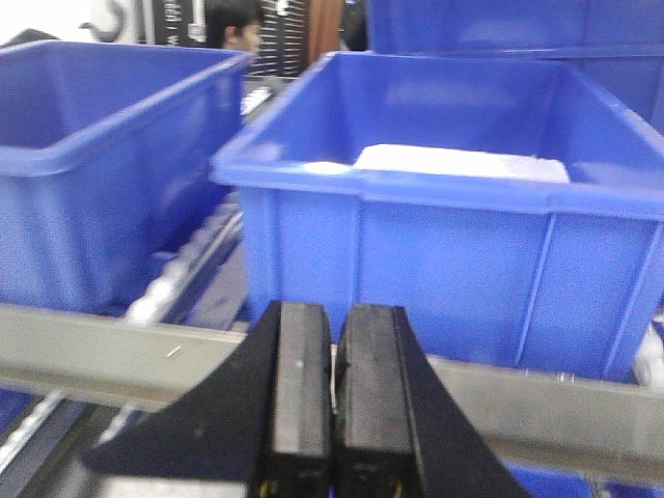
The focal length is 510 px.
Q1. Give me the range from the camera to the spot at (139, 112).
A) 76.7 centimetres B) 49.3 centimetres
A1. B

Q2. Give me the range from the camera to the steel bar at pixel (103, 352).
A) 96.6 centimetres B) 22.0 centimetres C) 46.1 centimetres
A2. C

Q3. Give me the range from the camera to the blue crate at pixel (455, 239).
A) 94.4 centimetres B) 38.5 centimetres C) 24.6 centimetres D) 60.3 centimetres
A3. B

